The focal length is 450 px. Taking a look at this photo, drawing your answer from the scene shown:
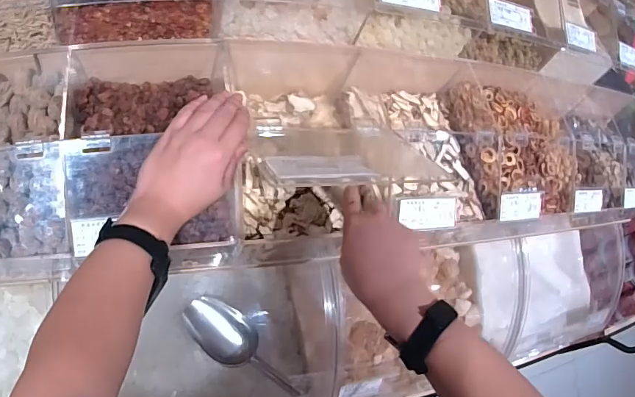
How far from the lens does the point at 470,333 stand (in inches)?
14.46

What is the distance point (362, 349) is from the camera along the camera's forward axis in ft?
2.69

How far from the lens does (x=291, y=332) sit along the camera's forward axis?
83.2 centimetres

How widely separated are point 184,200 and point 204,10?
0.783ft

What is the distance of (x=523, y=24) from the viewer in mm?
617

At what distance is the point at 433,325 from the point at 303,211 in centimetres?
26.0

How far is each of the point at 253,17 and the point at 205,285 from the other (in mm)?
487

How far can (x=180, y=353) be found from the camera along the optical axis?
718mm

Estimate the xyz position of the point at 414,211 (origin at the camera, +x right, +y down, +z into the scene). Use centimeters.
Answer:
(12.5, 1.6, 57.5)

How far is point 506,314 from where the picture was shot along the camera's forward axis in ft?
2.92

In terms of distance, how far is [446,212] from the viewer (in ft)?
1.95

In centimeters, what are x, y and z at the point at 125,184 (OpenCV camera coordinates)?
(-22.5, -1.8, 50.0)

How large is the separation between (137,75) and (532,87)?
2.489 feet

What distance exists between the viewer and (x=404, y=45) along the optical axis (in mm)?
632

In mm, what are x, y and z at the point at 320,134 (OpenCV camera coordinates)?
(4, -90, 638)

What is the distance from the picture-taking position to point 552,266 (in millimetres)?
1074

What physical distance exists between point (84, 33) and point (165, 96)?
0.14 metres

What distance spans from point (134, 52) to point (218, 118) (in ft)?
0.62
